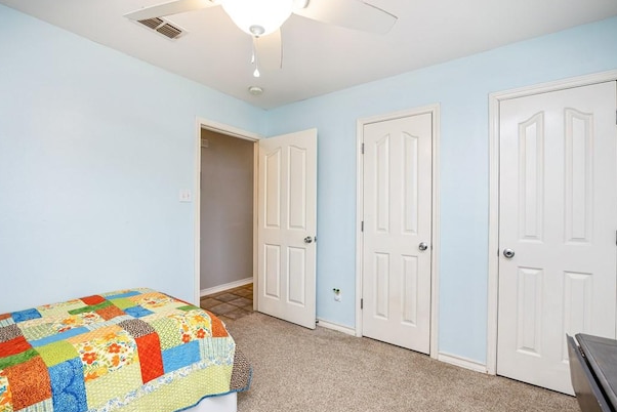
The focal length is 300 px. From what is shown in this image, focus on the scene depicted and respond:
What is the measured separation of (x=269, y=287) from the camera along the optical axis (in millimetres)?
3330

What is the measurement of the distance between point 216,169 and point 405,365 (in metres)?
3.40

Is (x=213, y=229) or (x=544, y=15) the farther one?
(x=213, y=229)

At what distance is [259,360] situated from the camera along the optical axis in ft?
7.62

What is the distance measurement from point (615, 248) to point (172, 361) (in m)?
2.61

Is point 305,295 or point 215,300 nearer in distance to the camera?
point 305,295

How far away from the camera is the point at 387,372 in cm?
217

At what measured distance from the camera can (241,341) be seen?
2653mm

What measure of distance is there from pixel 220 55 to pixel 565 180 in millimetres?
2551

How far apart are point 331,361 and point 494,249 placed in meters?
1.48

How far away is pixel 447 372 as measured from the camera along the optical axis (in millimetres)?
2187

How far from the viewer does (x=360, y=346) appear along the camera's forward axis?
102 inches

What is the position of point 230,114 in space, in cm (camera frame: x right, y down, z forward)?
(-82, -95, 308)

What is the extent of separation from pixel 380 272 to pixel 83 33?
2883 mm

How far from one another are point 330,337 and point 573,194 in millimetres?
2146

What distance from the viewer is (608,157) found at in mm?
1847

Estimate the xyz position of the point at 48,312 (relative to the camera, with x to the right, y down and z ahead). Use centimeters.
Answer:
(-151, 62, 168)

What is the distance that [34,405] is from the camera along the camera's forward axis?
1051 mm

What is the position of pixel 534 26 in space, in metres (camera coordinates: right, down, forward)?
(1.42, -1.13, 1.92)

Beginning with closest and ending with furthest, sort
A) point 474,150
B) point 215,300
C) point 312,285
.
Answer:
point 474,150 → point 312,285 → point 215,300

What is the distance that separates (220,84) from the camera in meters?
2.80

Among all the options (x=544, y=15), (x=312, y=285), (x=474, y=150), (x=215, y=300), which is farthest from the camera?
(x=215, y=300)
